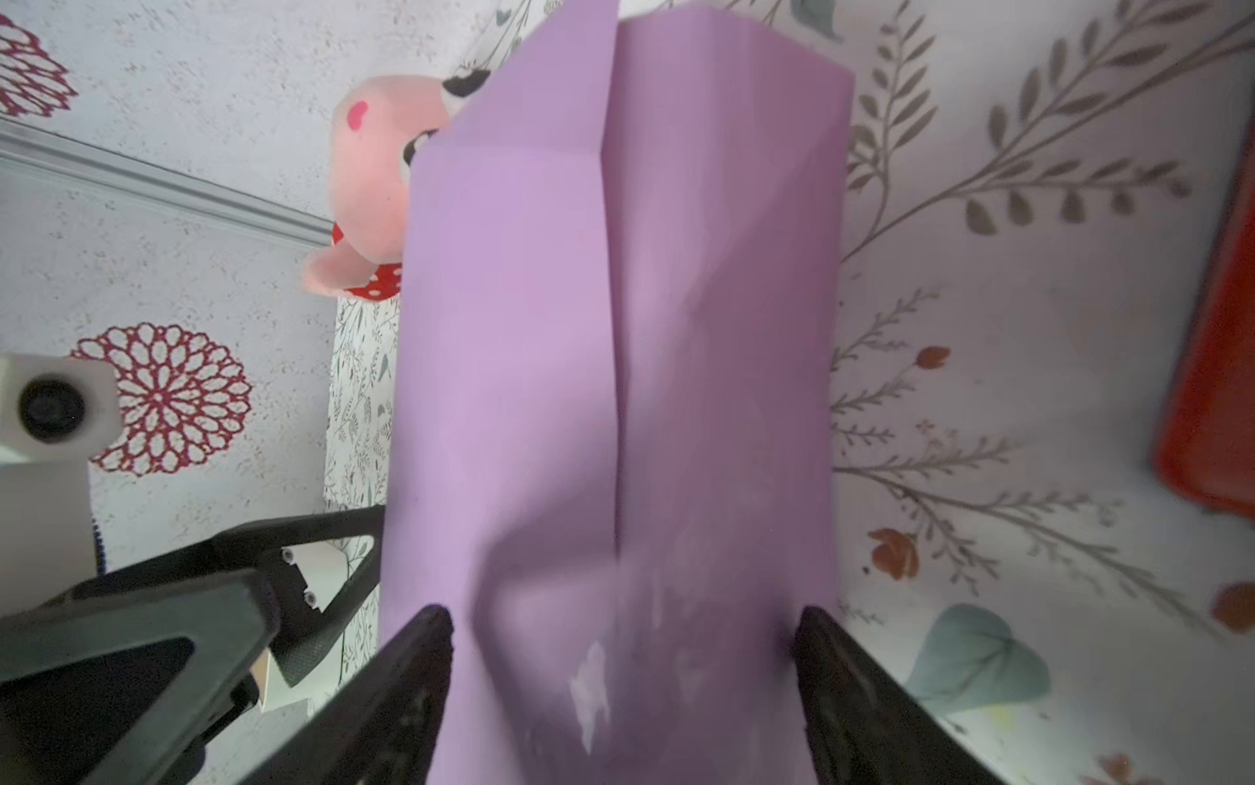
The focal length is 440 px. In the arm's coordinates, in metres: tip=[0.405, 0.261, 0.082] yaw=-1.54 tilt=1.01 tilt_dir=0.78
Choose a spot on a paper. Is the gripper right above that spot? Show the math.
Paper: pixel (612, 508)
Going straight down, the gripper lands at: (766, 584)
Error right in the picture ≈ 0.011 m, after correcting for the viewing angle (in raw pixels, the point is left of the landing spot)
Error up in the picture ≈ 0.025 m
Picture right, in the arm's axes = (cos(yaw), sin(yaw)) = (cos(-1.54), sin(-1.54)) = (0.031, -1.000)
Picture up, in the arm's axes = (-sin(yaw), cos(yaw)) = (1.000, 0.031)
Move = error right × picture right + error up × picture up = 0.011 × (0.031, -1.000) + 0.025 × (1.000, 0.031) = (0.025, -0.010) m
Goal = tip + move = (0.405, 0.261) + (0.025, -0.010) = (0.430, 0.251) m
Distance to move = √(0.025² + (-0.010)²) = 0.027 m
Lined up (within 0.02 m)? 0.027 ≥ 0.02, so no
